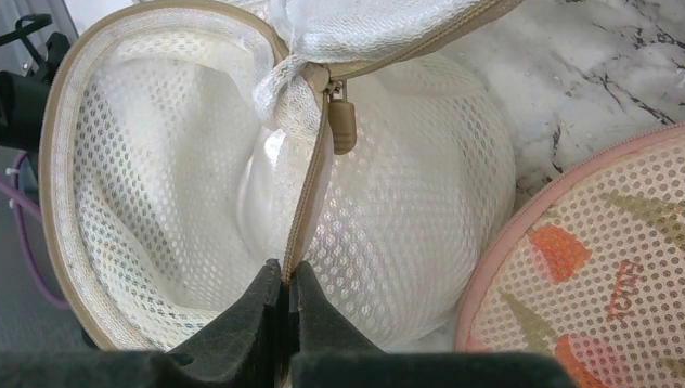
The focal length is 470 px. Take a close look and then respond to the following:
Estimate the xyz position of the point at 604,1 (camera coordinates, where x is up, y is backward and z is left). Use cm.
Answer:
(8.6, -21.9, -11.6)

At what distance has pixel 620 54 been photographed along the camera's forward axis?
213 millimetres

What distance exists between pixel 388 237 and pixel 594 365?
0.283ft

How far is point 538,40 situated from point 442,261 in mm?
120

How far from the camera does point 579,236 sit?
17.5 cm

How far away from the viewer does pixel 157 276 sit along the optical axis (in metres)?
0.204

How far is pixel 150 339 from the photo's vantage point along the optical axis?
188 millimetres

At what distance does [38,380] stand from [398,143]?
0.163 metres

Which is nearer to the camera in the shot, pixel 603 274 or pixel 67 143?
pixel 603 274

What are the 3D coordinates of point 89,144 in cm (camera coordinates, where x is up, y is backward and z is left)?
(2.2, -20.2, 11.3)

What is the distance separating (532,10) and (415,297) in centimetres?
15.1

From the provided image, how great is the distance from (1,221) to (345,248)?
47.7 cm

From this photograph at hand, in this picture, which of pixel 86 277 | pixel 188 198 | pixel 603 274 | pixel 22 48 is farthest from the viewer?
pixel 22 48

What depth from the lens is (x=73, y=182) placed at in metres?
0.199

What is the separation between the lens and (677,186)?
0.162 meters

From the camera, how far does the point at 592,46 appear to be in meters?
0.219

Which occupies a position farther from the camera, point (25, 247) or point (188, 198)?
point (25, 247)

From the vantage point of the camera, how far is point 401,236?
0.581 feet

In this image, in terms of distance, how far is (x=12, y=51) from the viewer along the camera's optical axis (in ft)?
1.629

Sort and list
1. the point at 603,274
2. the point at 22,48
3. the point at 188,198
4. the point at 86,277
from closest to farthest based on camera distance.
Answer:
1. the point at 603,274
2. the point at 86,277
3. the point at 188,198
4. the point at 22,48

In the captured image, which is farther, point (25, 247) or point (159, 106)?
point (25, 247)

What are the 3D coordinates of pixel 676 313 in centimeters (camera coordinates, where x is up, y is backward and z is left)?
(-3.9, -15.8, -10.9)

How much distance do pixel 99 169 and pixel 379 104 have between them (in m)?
0.126
